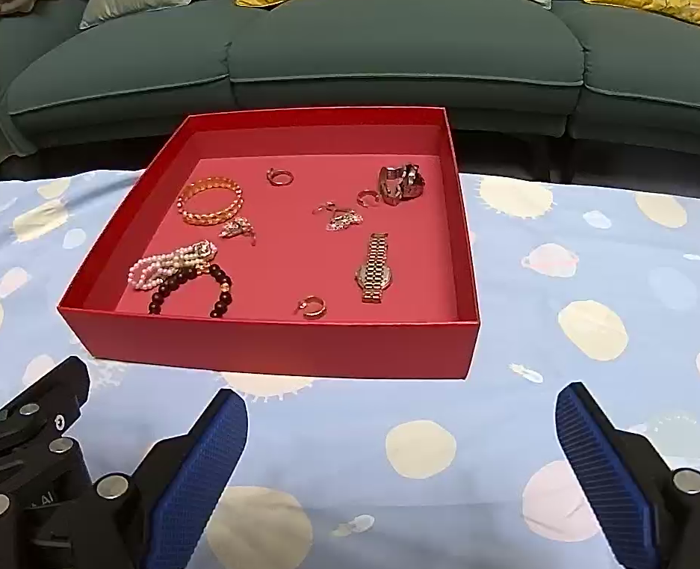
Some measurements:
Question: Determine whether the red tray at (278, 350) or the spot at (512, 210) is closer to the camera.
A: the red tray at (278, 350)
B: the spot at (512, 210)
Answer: A

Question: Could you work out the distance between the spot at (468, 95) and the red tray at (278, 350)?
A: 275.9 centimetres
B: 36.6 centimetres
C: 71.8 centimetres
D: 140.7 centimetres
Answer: C

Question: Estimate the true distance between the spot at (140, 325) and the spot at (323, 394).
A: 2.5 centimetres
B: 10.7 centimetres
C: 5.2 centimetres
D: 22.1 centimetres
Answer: B

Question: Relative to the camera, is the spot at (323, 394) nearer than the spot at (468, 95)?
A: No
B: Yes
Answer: B

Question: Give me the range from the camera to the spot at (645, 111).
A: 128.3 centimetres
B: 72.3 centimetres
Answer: B

